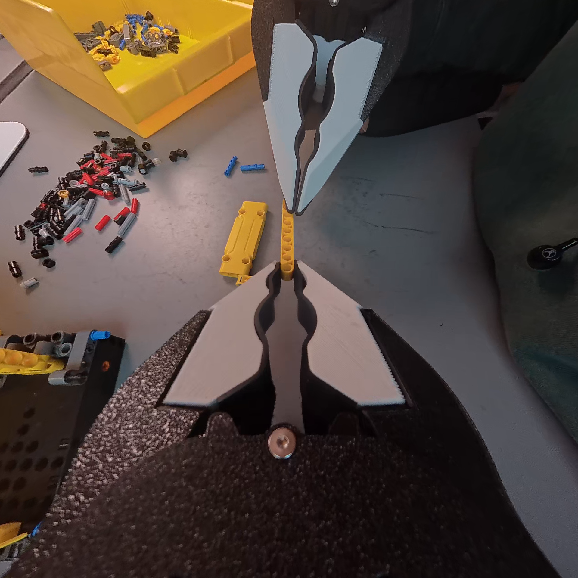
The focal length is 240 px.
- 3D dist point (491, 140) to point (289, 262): 21 cm.
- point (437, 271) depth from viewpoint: 19 cm.
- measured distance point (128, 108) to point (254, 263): 19 cm.
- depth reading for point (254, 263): 20 cm.
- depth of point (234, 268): 19 cm.
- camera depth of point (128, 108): 23 cm.
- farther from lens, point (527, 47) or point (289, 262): Point (527, 47).
